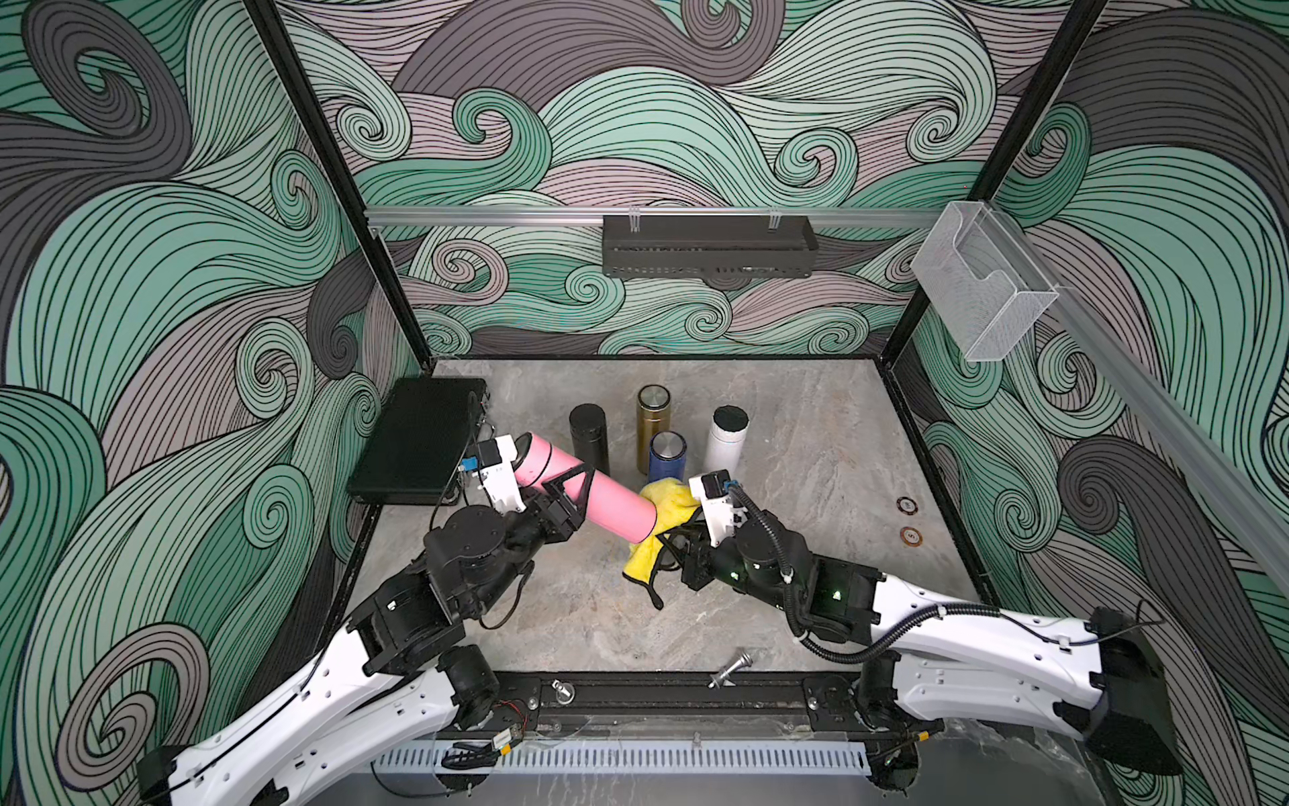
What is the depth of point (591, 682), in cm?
77.8
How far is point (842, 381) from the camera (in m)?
1.192
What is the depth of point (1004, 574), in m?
0.897
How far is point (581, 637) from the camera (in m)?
0.818
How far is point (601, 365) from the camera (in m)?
1.226
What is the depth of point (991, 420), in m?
0.936
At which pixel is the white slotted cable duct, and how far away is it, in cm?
(362, 758), 55.0 cm
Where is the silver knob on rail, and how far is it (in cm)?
(565, 694), 72.5 cm
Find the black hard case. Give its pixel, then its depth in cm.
(405, 412), 105.3 cm
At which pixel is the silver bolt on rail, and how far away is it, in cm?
(724, 677), 76.5 cm
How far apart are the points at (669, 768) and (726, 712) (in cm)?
11.8
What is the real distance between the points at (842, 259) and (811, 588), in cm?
76.9
